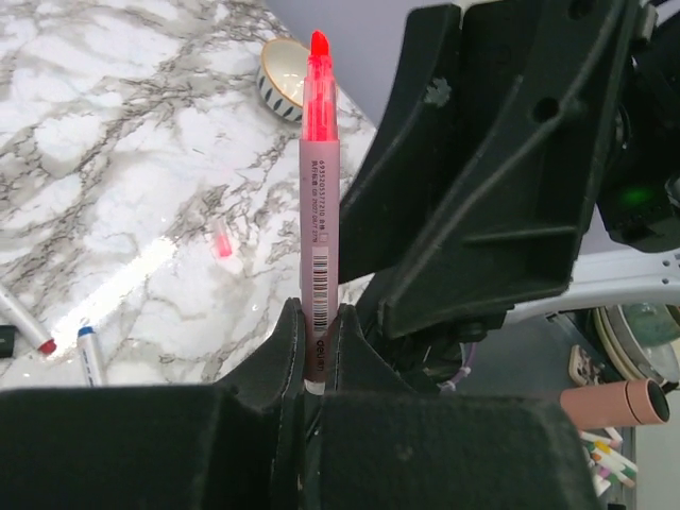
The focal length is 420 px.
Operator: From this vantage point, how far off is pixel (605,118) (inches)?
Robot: Looks like 5.0 inches.
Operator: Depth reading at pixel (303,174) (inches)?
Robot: Looks like 4.3 inches.
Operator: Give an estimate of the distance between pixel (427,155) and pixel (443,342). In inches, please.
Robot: Roughly 15.2 inches.
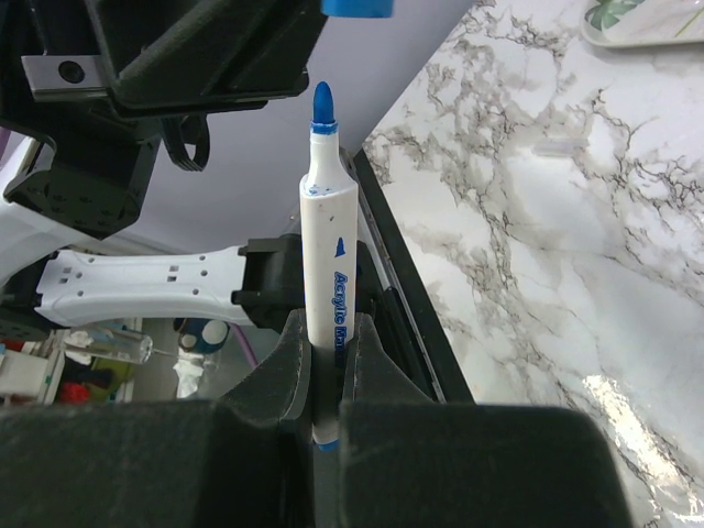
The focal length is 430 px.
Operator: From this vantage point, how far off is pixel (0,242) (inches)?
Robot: Looks like 11.5 inches.
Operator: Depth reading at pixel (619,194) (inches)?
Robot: Looks like 11.9 inches.
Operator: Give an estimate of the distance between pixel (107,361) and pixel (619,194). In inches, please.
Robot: Roughly 83.2 inches.
